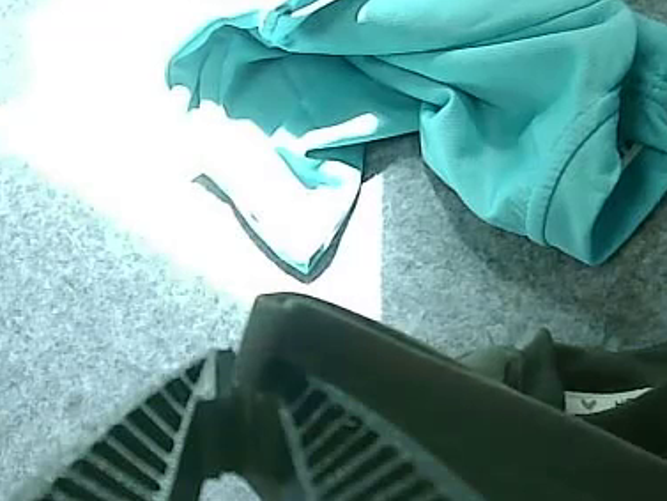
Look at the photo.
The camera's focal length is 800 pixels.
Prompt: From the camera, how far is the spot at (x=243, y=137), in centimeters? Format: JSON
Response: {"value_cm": 35.6}

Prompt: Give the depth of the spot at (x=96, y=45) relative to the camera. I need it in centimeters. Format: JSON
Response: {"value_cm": 41.8}

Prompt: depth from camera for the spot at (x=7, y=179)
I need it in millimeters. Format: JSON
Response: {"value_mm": 396}

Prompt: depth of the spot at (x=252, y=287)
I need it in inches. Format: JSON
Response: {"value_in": 13.6}

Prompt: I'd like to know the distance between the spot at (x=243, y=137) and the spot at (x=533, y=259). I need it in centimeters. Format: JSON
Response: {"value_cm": 13.6}

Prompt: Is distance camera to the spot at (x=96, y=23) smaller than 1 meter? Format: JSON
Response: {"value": true}

